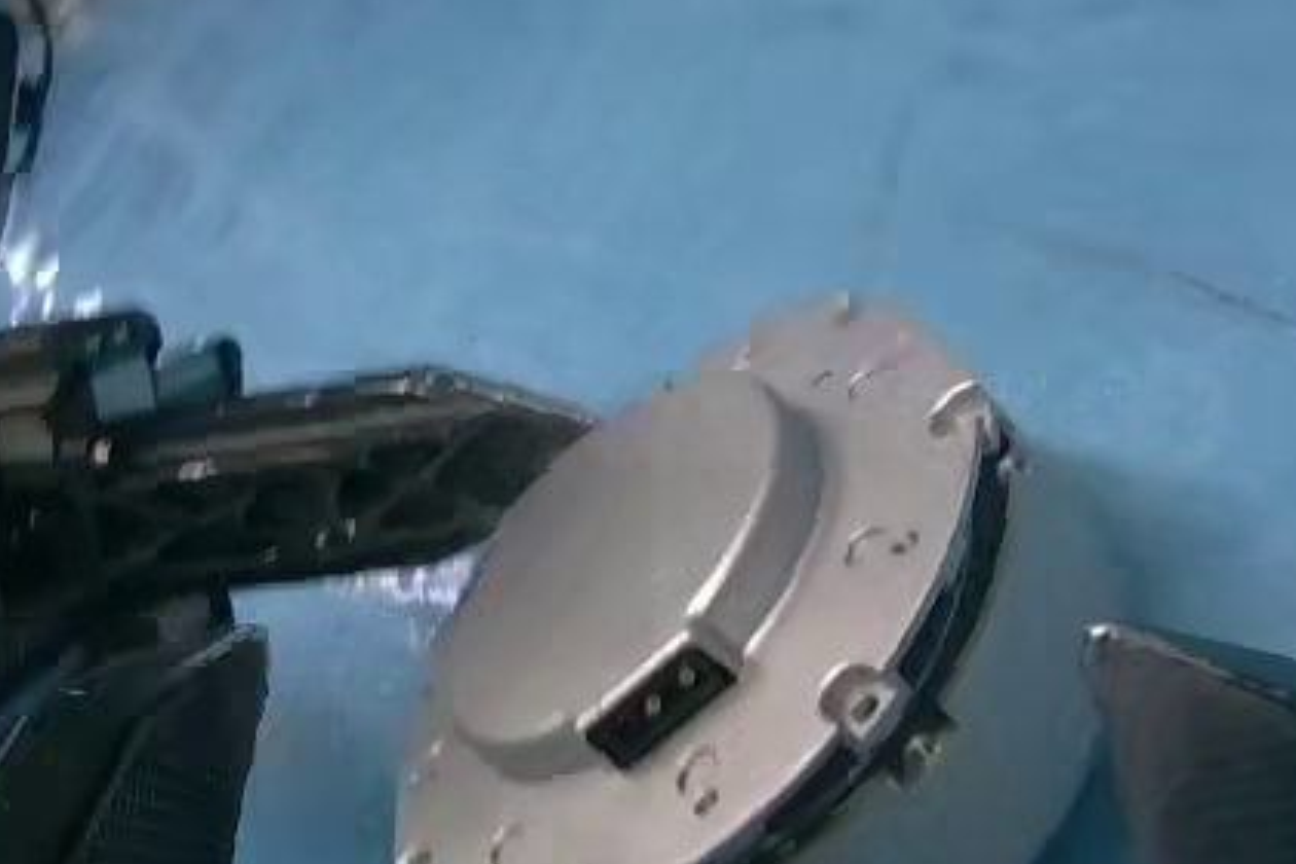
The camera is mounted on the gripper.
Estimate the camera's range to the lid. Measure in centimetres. 14.0 cm.
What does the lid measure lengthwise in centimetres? 9.0 cm.
